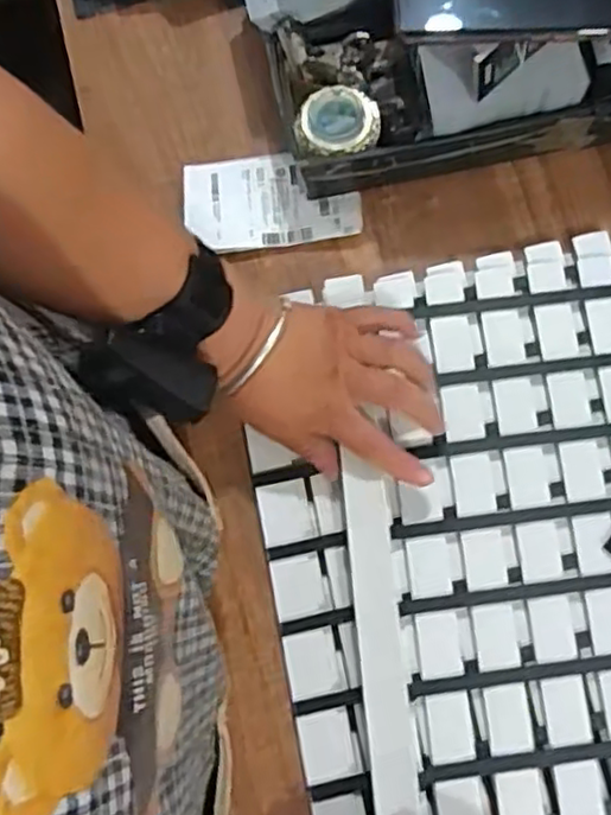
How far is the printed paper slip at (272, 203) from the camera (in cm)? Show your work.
Edge pixels: (182, 214), (360, 194)
Actual size ≈ 13.8 cm
Size in pixels = √((360 − 182)² + (214 − 194)²) = 179 px
Focal length ≈ 760 px
Distance from the camera = focal length × actual size ÷ size in pixels = 760 × 13.8 ÷ 179 = 58.6 cm
